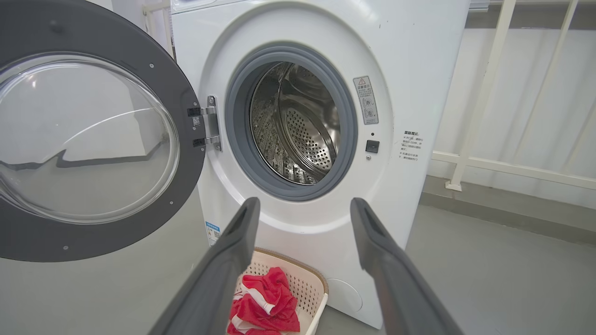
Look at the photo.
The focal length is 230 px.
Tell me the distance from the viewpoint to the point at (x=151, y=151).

48.9 cm

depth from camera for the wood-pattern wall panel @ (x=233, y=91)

Can't see any wood-pattern wall panel

